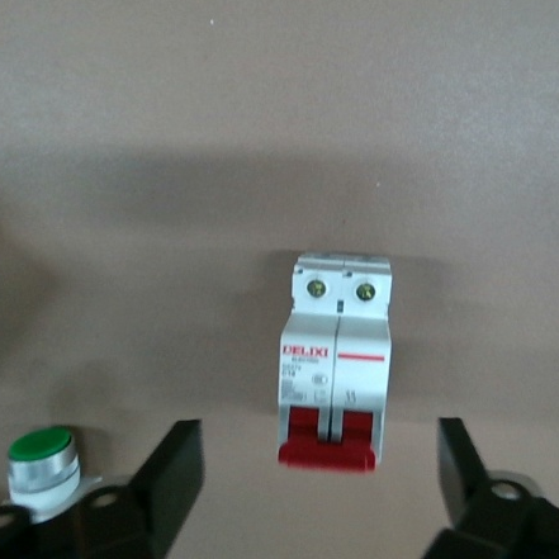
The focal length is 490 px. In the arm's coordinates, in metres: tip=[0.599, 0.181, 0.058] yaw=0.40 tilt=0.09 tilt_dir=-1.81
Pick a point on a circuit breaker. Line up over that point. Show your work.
Circuit breaker: pixel (336, 337)
Where the gripper would land: (319, 435)
Gap right in the image ≈ 0.006 m
Gap up in the image ≈ 0.031 m
Image right, in the arm's axes = (cos(yaw), sin(yaw)) = (cos(0.40), sin(0.40)) = (0.921, 0.389)
Image up, in the arm's axes = (-sin(yaw), cos(yaw)) = (-0.389, 0.921)
Move = gap right * image right + gap up * image up = 0.006 * (0.921, 0.389) + 0.031 * (-0.389, 0.921) = (-0.007, 0.031) m
Target = tip + move = (0.599, 0.181) + (-0.007, 0.031) = (0.592, 0.212) m
Distance to move = sqrt((-0.007)^2 + 0.031^2) = 0.032 m
Lined up before the move (within 0.02 m)? 0.032 >= 0.02, so no
